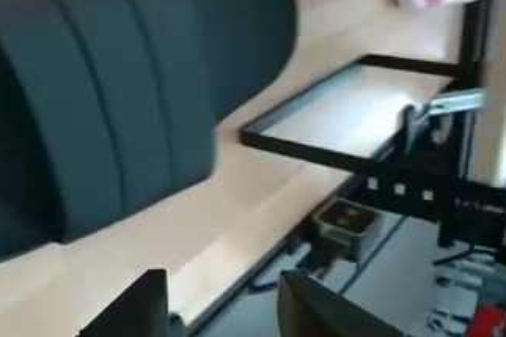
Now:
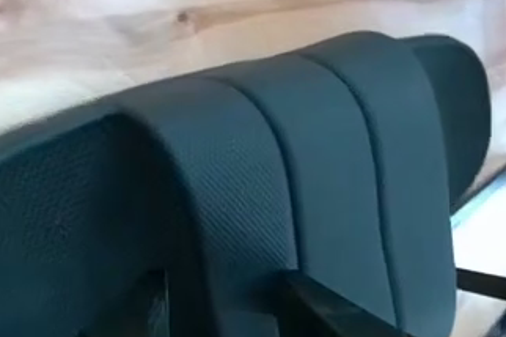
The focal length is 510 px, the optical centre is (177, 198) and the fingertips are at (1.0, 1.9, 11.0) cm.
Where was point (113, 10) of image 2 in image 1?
out of view
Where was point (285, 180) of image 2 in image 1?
[86, 69]
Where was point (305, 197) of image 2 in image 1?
[103, 81]
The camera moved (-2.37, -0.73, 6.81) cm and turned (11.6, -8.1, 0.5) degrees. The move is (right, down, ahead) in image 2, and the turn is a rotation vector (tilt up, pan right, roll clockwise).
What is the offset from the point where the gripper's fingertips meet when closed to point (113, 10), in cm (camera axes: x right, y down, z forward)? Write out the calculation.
Match in image 1: out of view, so can't triangulate
Depth by eye ≈ 13.3 cm
Right of the camera = (x − centre x) × depth / focal length = (113 − 177) × 13.3 / 510 = -1.7 cm
Down from the camera = (y − centre y) × depth / focal length = (10 − 198) × 13.3 / 510 = -4.9 cm
From the fingertips = (right, down, depth) − fingertips = (-1.7, -4.9, 13.3) − (1.0, 1.9, 11.0) = (-2.7, -6.8, 2.3) cm
Between the fingers? no
